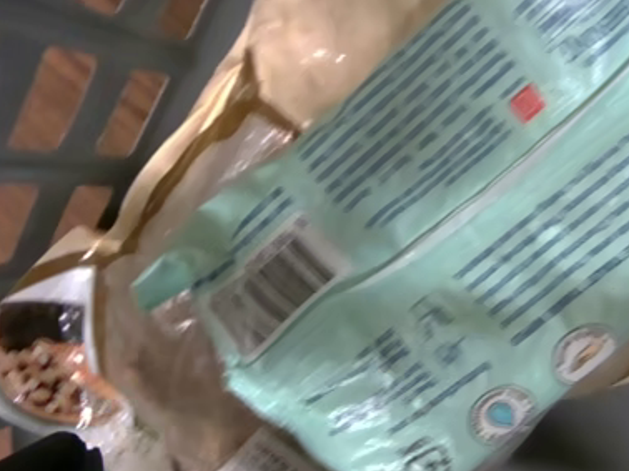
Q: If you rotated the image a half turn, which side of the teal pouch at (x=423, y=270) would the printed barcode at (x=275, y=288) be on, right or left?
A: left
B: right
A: B
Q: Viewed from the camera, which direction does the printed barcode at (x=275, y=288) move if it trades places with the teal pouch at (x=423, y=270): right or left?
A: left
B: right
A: B
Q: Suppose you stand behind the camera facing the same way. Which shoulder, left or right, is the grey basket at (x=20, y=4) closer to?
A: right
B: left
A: B
